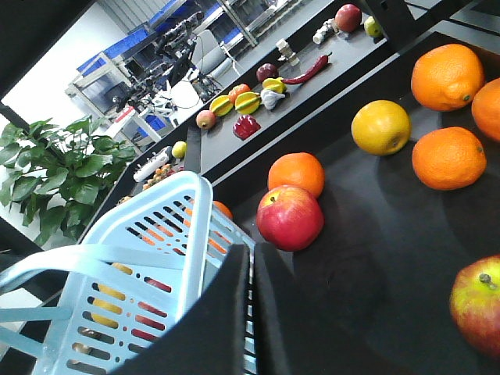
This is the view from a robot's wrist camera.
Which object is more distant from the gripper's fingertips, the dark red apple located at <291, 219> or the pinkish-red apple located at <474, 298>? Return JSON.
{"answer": "dark red apple"}

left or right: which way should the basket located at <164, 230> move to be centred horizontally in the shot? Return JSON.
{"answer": "right"}

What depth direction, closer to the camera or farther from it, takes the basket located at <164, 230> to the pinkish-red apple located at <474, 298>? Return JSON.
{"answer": "closer"}

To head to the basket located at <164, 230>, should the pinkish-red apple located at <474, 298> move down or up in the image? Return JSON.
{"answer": "up"}

